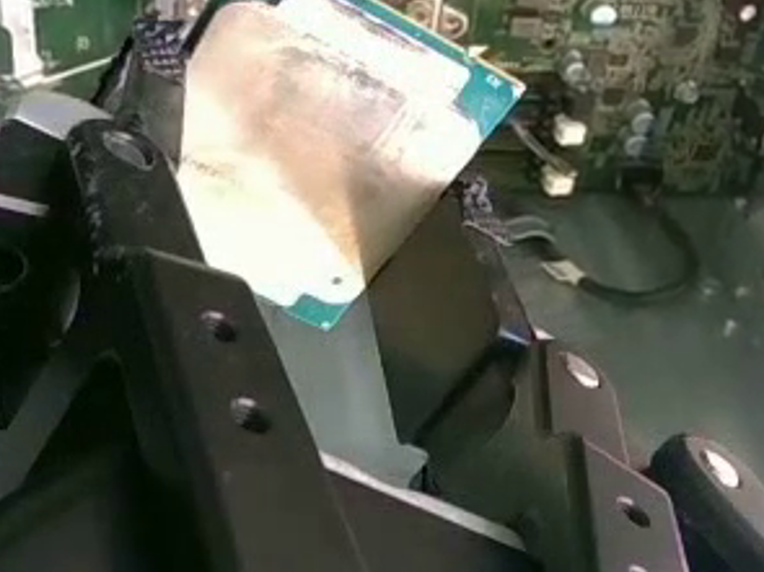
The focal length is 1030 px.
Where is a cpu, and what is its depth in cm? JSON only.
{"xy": [353, 120], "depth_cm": 13.6}
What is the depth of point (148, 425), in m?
0.08
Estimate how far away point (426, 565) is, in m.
0.08
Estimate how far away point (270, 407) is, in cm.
8.1
